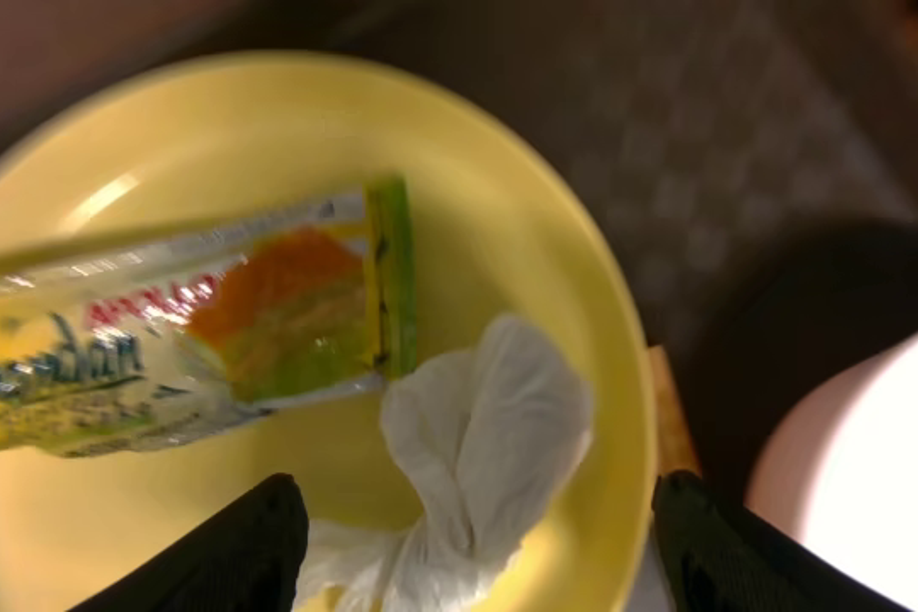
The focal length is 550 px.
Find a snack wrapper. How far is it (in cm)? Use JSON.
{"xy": [124, 349], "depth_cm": 14.1}
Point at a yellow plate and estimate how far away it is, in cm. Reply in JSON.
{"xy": [230, 135], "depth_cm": 15.1}
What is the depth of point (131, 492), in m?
0.145
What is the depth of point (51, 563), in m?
0.142
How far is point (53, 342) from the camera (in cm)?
13.6
